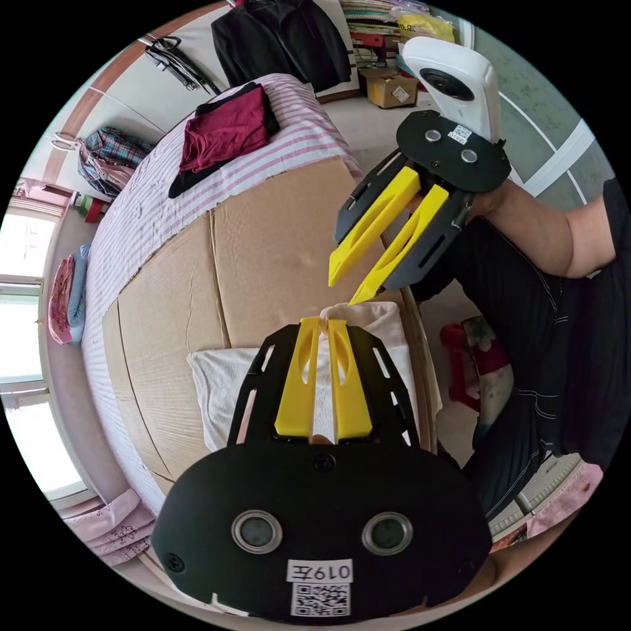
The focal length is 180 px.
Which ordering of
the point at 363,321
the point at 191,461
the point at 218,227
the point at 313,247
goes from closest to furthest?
the point at 363,321 → the point at 313,247 → the point at 218,227 → the point at 191,461

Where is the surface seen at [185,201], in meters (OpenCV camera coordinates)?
(-0.477, -0.427, 0.479)

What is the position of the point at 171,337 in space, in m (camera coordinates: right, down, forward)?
(-0.441, 0.051, 0.449)

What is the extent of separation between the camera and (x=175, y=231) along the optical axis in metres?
0.487

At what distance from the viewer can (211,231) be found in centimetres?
40.7

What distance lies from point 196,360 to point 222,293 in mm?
183

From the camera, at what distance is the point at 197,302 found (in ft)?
1.371

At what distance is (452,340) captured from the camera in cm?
89.4

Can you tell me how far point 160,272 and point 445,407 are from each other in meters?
1.782

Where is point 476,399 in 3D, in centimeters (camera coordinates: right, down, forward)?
(99.0, 49.4, 83.8)

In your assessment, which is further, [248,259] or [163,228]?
[163,228]

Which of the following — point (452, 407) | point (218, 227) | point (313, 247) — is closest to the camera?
point (313, 247)

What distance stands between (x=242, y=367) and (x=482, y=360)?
0.864 meters

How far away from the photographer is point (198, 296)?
1.367 ft

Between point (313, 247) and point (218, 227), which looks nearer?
point (313, 247)

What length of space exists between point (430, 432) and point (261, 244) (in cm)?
54.5

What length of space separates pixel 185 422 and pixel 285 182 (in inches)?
29.84

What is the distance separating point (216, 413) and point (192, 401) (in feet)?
0.440

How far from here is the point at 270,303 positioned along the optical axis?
0.373m

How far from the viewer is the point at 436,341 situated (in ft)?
3.637

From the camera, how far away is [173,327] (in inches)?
17.53

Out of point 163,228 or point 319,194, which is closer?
point 319,194

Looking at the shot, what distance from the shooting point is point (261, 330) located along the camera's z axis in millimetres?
377
